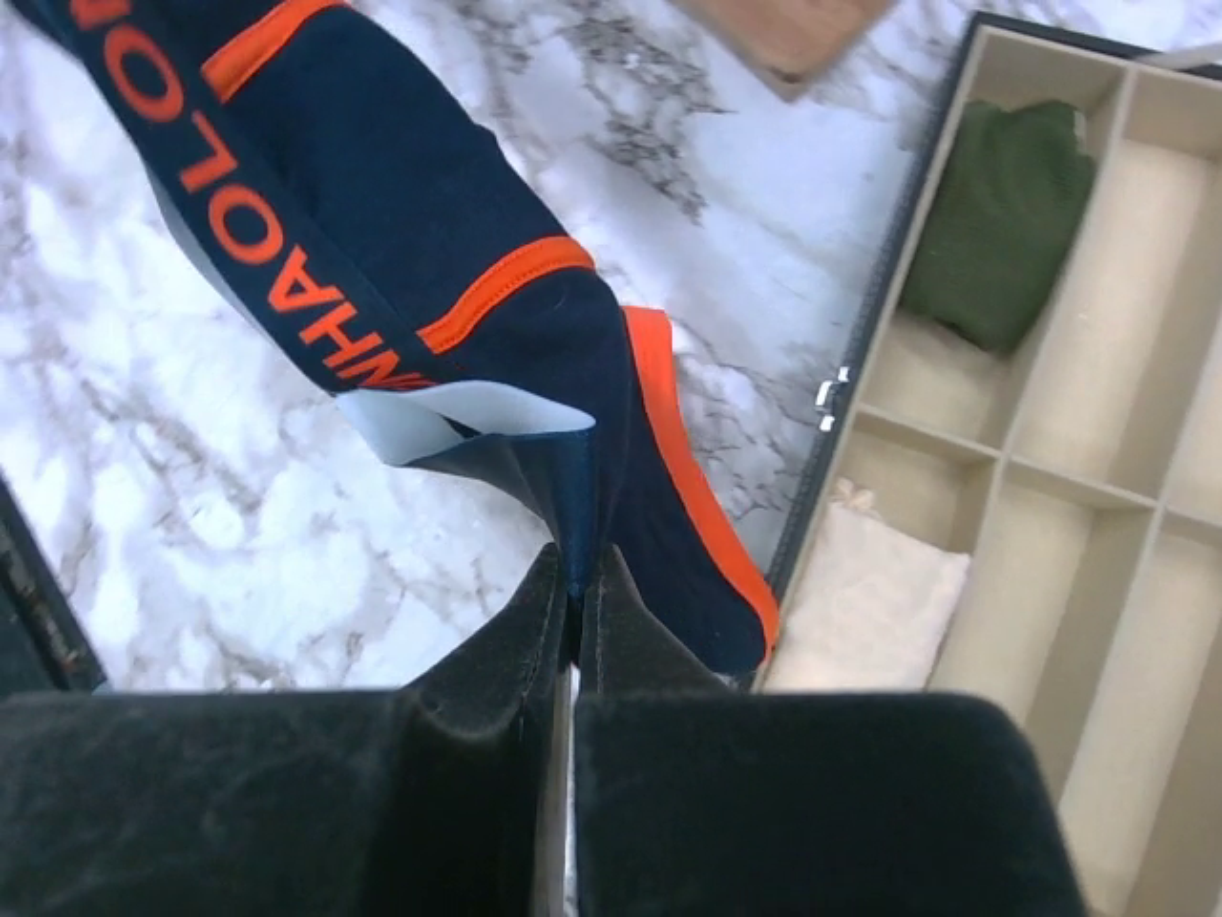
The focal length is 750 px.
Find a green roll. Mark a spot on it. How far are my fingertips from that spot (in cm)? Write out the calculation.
Where the fingertips would meet: pixel (585, 561), depth ≈ 14.9 cm
Green roll: pixel (1012, 195), depth ≈ 29.2 cm
Ahead = object depth - fingertip depth = 29.2 - 14.9 = 14.3 cm
Right of the fingertips ≈ 16.2 cm
Down from the fingertips ≈ -12.5 cm
Straight-line distance = sqrt(ahead^2 + right^2 + down^2) = sqrt(14.3^2 + 16.2^2 + (-12.5)^2) = 25.0 cm
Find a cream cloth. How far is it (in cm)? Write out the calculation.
Pixel: (875, 597)
Edge pixels: (796, 582), (939, 637)
Size in pixels = sqrt((939 - 796)^2 + (637 - 582)^2) = 153 px
Actual size ≈ 5.6 cm
Distance = focal length * actual size / size in pixels = 750 * 5.6 / 153 = 27.5 cm
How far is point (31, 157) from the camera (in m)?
0.417
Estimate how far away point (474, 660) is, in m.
0.088
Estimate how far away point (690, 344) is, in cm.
35.3
